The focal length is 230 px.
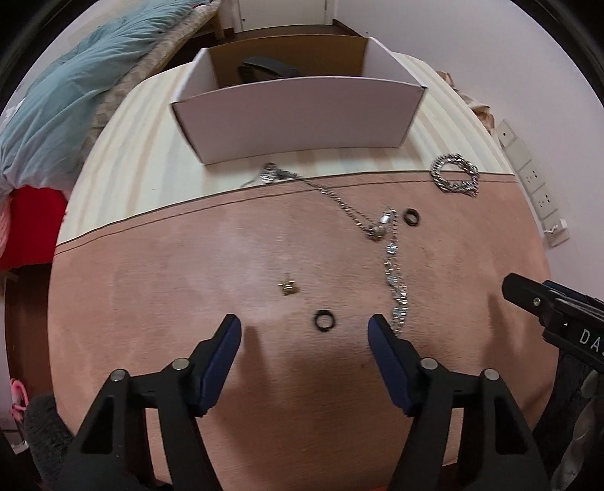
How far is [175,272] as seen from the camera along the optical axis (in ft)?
0.480

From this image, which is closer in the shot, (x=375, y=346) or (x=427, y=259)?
(x=375, y=346)

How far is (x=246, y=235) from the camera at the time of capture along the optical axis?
0.510 feet

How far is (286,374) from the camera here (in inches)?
4.96

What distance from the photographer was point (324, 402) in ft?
0.394

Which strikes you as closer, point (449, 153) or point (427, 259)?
point (427, 259)

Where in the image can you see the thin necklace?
(375, 233)

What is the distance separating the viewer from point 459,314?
0.137 m

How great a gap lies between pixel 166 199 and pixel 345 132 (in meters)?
0.158

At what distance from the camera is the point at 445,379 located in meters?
0.062

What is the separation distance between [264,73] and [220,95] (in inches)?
3.24

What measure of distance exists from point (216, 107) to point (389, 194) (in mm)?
142

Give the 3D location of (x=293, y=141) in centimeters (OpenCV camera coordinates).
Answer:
(-0.8, -9.2, 17.0)

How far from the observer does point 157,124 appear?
20.4 centimetres

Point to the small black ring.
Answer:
(324, 320)

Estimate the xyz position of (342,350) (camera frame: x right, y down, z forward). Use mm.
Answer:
(24, 57, 131)

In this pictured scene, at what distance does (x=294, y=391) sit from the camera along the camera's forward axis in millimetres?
123

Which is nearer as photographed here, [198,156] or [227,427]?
[227,427]

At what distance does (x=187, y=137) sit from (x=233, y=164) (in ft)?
0.153
